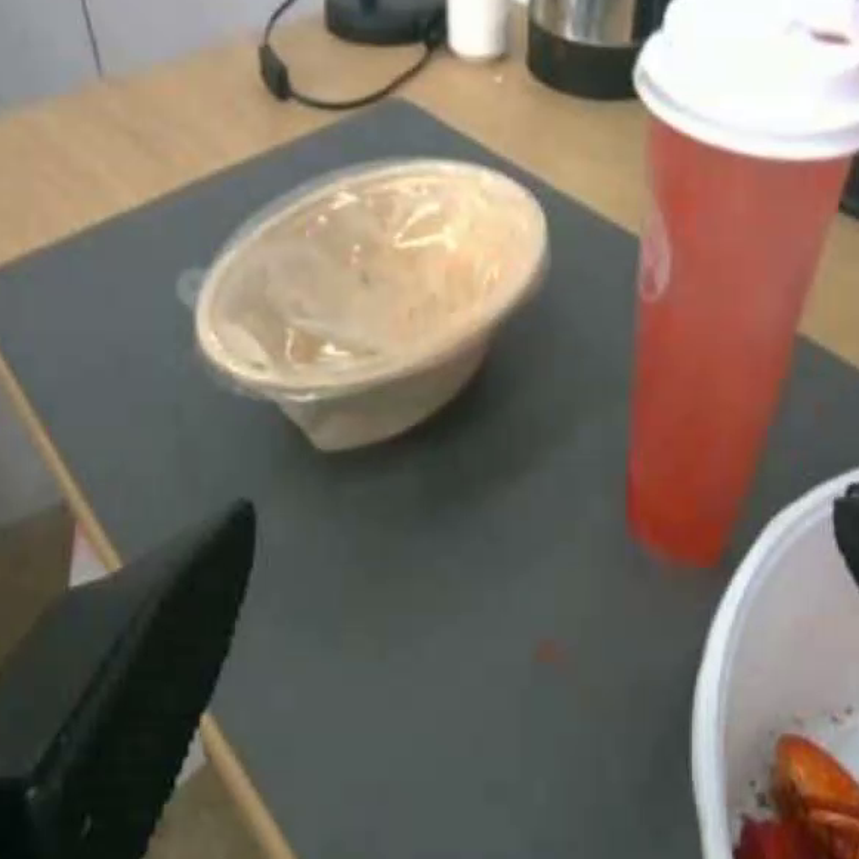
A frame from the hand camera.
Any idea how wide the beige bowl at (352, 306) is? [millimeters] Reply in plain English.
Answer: Side to side, the width of the beige bowl at (352, 306) is about 151 millimeters.
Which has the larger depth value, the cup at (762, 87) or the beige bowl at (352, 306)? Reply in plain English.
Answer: Looking at the cup at (762, 87) and the beige bowl at (352, 306), the one further back is the beige bowl.
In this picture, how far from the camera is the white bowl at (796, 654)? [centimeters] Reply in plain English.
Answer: The distance from the camera to the white bowl at (796, 654) is 27.6 centimeters.
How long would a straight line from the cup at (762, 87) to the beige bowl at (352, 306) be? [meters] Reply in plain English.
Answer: The cup at (762, 87) and the beige bowl at (352, 306) sit about 0.268 meters from each other.
